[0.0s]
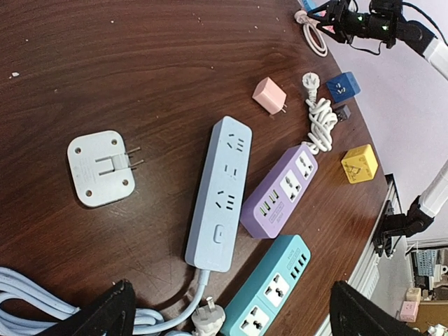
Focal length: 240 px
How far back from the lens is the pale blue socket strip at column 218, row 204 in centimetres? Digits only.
24.2
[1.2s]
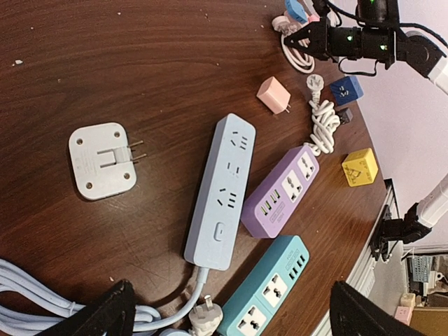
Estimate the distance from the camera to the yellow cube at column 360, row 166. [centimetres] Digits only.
44.1
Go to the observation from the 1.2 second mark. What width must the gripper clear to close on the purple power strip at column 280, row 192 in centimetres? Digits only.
5.7
